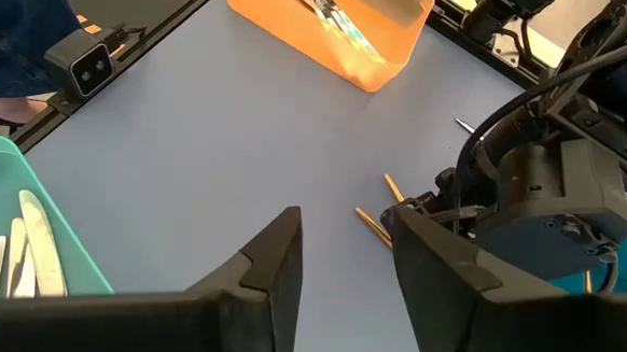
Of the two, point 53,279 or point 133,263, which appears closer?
point 53,279

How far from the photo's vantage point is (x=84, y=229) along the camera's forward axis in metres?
0.296

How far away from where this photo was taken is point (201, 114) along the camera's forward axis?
37.8cm

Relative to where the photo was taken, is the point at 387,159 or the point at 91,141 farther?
the point at 387,159

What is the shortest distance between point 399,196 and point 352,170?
0.204 feet

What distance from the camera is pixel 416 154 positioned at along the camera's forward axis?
45.1 cm

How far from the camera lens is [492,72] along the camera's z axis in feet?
1.898

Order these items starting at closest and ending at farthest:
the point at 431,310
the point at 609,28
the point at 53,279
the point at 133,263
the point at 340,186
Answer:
the point at 431,310 < the point at 609,28 < the point at 53,279 < the point at 133,263 < the point at 340,186

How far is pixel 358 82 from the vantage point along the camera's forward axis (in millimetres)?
460

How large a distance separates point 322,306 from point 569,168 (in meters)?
0.234

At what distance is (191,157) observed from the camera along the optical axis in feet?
1.160

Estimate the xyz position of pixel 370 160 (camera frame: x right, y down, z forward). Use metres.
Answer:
(0.069, -0.019, 0.424)

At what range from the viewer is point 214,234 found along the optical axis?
12.99 inches

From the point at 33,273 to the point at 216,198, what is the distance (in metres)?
0.153

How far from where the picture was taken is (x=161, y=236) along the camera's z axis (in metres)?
0.314

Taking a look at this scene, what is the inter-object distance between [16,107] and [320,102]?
69.2cm

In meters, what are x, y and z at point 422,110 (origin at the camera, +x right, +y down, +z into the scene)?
(0.155, -0.093, 0.489)

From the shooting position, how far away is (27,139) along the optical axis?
1.007 ft

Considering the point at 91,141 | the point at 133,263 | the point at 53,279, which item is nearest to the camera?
the point at 53,279

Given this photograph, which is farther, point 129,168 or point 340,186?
point 340,186

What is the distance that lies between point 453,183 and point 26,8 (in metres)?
0.601

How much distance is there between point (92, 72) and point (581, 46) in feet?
1.286

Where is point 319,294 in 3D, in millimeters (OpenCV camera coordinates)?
(6, 114, 337)
